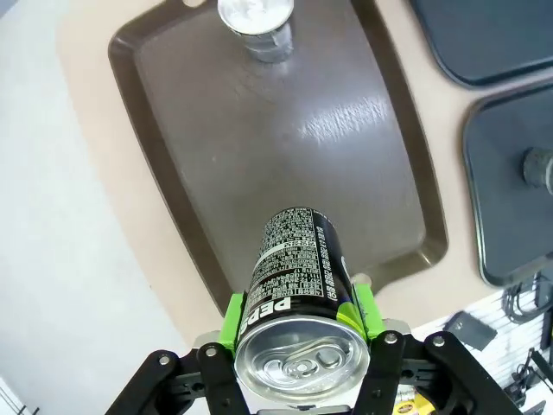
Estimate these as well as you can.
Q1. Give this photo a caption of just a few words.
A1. Gripper holding a drink can over a tray

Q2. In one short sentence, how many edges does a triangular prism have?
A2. A triangular prism has nine edges.

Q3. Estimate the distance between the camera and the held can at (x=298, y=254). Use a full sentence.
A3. The camera sees the held can at (x=298, y=254) at a depth of 0.142 metres.

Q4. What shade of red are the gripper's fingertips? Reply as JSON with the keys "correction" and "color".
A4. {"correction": "The gripper's fingertips are not red.", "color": "bright green"}

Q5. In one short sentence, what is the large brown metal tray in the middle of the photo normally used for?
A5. It is normally used for baking food in an oven.

